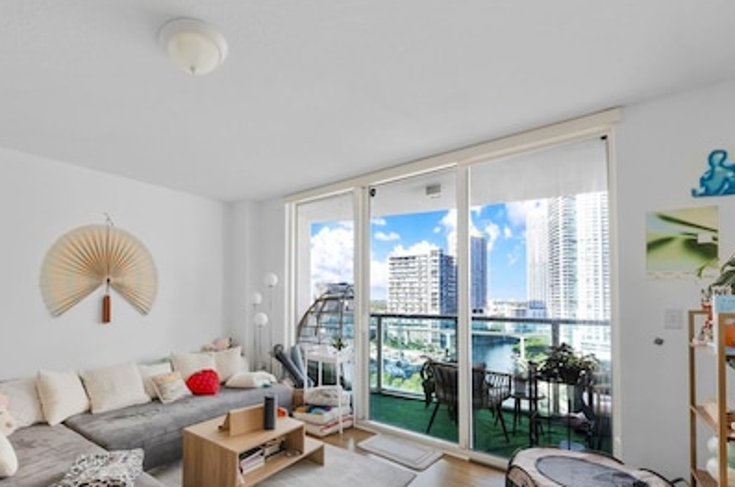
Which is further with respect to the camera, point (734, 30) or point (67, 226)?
point (67, 226)

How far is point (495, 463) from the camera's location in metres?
2.94

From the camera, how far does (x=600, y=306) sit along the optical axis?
291 cm

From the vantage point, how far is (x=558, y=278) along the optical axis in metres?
3.06

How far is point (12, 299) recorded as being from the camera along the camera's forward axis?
240cm

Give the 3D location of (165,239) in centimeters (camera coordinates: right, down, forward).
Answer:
(-221, -3, 369)

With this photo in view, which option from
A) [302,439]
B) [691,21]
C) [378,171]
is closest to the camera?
[691,21]

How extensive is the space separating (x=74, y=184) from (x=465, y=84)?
124 inches

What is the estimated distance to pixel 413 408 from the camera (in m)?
3.92

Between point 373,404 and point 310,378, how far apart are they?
0.76 meters

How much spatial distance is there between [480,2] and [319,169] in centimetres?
208

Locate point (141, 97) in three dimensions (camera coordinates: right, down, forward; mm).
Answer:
(-1355, -853, 2095)

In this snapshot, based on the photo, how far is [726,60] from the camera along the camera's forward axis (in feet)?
8.10

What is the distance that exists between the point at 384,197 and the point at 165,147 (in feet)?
6.72

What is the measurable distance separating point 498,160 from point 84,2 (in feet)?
9.29

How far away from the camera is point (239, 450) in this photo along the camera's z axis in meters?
1.98

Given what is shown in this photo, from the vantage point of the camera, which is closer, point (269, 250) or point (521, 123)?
point (521, 123)

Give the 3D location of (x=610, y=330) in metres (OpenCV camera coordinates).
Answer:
(1.51, 0.62, 2.85)

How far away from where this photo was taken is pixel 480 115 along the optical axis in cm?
280

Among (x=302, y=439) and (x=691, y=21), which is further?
(x=302, y=439)

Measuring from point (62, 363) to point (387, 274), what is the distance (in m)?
3.11

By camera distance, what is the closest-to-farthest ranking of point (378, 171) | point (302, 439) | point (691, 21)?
point (691, 21), point (302, 439), point (378, 171)

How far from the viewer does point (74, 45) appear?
1.62 metres
